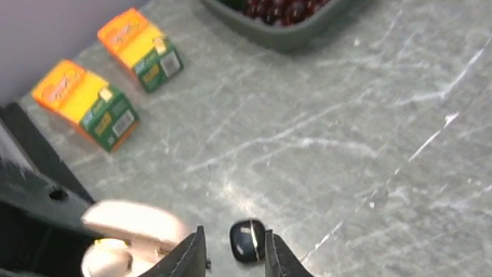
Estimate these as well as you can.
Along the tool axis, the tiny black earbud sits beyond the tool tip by 19.4 cm.
